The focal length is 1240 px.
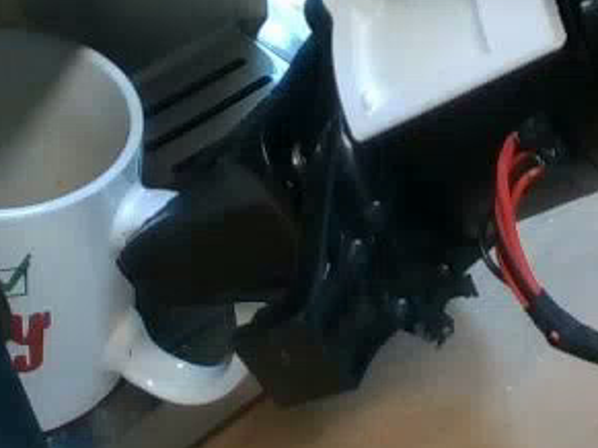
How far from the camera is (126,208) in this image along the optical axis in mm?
331

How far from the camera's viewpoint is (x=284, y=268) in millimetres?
285

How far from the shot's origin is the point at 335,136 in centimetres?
26.4

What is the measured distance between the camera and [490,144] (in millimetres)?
259

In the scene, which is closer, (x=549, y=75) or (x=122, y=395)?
(x=549, y=75)

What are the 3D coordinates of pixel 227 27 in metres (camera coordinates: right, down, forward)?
(-0.030, -0.082, 0.527)

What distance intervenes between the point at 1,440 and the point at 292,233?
0.088m

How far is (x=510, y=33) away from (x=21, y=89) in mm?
173

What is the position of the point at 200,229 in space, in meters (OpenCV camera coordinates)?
(-0.023, 0.001, 0.297)

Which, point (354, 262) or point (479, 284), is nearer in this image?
point (354, 262)

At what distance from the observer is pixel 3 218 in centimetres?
30.9

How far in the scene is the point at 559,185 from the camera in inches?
10.48

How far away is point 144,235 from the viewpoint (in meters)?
0.321

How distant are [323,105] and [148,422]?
161 mm

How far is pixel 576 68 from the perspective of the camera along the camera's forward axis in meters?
0.248

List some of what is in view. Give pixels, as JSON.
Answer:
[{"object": "white mug", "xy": [23, 198]}]

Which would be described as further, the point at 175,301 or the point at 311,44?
the point at 175,301
